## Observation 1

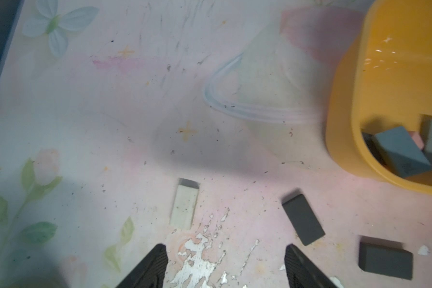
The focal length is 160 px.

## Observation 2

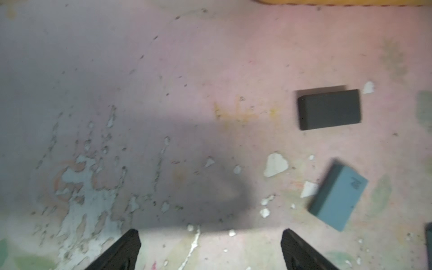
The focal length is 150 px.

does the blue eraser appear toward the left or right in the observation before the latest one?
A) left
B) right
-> B)
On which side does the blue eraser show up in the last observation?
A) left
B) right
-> B)
